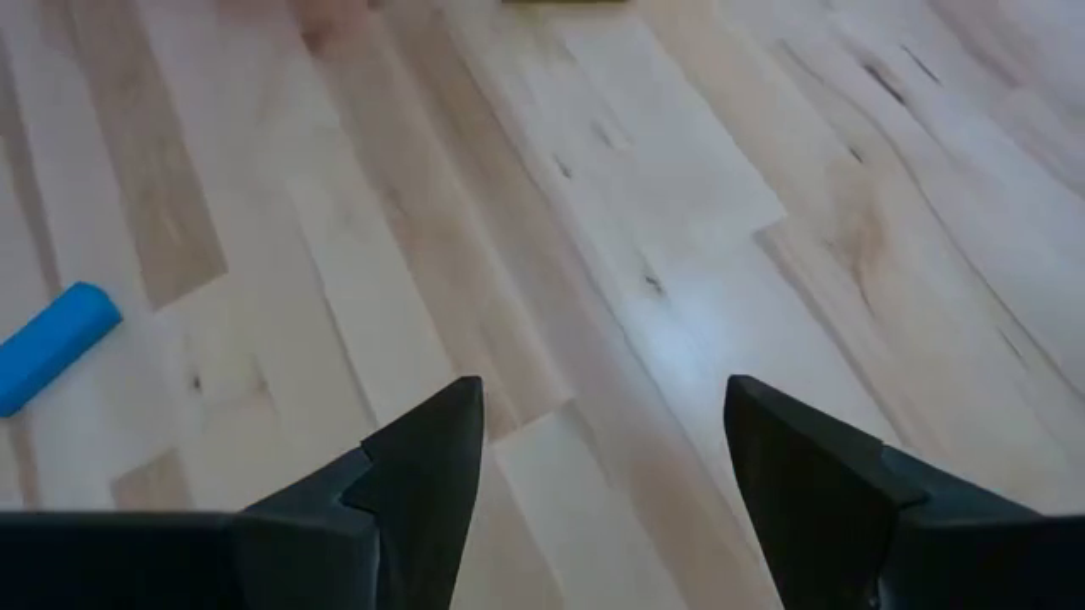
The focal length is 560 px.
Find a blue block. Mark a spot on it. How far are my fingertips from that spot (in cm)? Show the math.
Where the fingertips would meet: pixel (602, 402), depth: about 10.9 cm
Blue block: pixel (46, 346), depth: about 27.5 cm
Ahead = object depth - fingertip depth = 27.5 - 10.9 = 16.6 cm
Right of the fingertips: about -26.3 cm
Down from the fingertips: about 0.1 cm
Straight-line distance = sqrt(ahead^2 + right^2 + down^2) = sqrt(16.6^2 + (-26.3)^2 + 0.1^2) = 31.1 cm
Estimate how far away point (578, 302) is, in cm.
26.2
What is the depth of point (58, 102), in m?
0.341
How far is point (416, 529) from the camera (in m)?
0.070
